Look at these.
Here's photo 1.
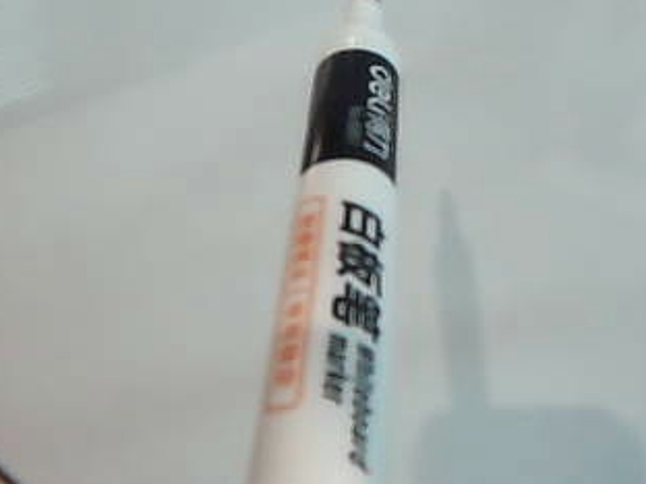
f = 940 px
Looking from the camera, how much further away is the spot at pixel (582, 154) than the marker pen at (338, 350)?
184 millimeters
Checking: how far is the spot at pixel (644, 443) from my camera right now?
331 millimeters
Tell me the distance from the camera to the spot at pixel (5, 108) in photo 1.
544 millimeters
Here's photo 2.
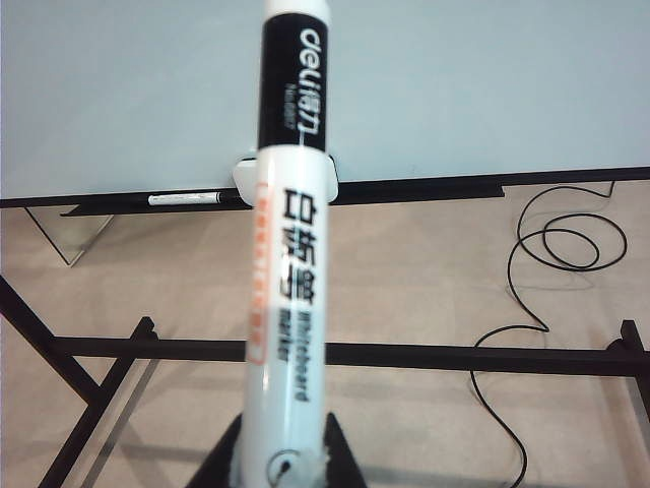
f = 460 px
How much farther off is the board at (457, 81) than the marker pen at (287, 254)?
379 millimeters
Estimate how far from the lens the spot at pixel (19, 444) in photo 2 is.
1208 millimeters
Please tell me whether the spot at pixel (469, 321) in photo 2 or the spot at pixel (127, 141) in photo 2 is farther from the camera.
the spot at pixel (469, 321) in photo 2
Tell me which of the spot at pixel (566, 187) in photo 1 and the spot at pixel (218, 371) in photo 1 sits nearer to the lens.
the spot at pixel (566, 187) in photo 1
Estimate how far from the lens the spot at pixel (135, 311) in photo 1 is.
541 millimeters
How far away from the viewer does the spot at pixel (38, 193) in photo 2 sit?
699 millimeters
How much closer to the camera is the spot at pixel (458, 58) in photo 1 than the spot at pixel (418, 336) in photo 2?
904 millimeters
